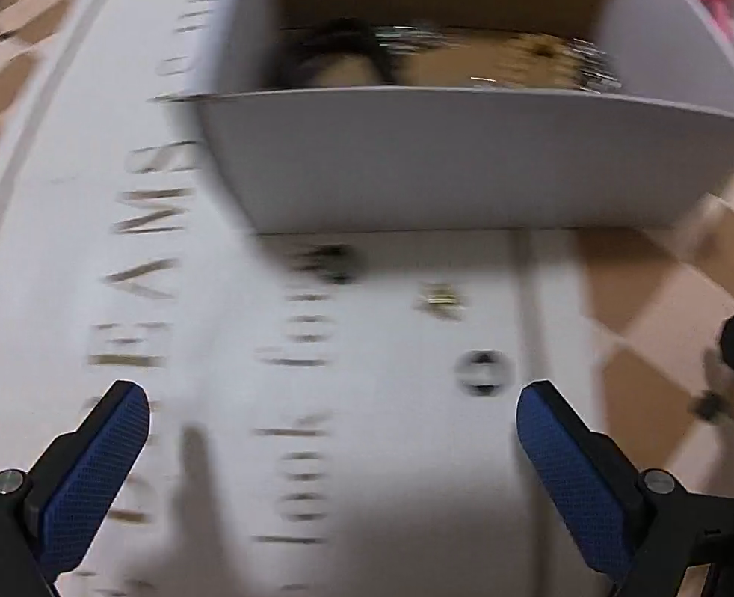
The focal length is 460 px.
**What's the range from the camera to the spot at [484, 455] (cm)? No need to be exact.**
13

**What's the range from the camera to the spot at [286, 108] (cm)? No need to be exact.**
10

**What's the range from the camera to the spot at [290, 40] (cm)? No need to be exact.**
19

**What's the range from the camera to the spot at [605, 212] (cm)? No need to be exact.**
15

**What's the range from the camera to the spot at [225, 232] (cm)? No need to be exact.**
16

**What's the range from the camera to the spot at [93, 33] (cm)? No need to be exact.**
20

